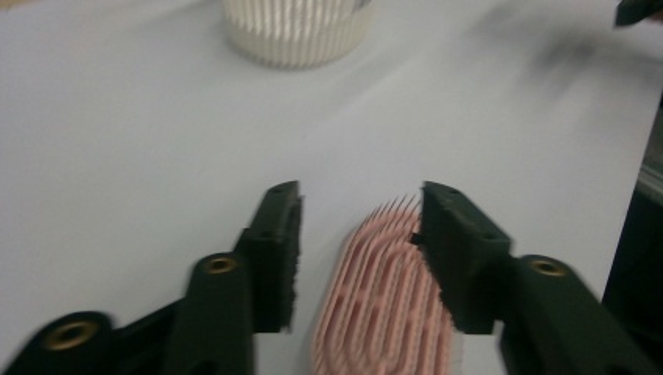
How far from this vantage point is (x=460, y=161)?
0.889ft

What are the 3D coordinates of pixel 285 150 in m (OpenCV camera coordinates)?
(-0.034, -0.028, 0.253)

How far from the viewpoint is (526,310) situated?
6.1 cm

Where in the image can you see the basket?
[293,30]

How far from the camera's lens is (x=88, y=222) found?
201mm

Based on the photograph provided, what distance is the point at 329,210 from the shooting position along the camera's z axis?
22.9 centimetres

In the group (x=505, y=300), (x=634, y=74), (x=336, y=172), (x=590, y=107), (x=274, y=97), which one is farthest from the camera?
(x=634, y=74)

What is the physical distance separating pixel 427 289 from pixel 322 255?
0.07 meters

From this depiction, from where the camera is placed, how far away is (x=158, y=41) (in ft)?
0.99

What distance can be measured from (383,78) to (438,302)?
0.684 ft

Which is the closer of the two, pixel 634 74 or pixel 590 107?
pixel 590 107

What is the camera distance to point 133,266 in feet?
0.62

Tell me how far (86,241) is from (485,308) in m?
0.21

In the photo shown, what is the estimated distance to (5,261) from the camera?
0.18 meters

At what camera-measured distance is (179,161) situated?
23.3 centimetres

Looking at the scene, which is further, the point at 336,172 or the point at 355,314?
the point at 336,172

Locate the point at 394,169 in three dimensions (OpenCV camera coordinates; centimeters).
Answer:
(4.8, -1.4, 25.7)

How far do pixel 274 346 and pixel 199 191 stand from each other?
0.356ft
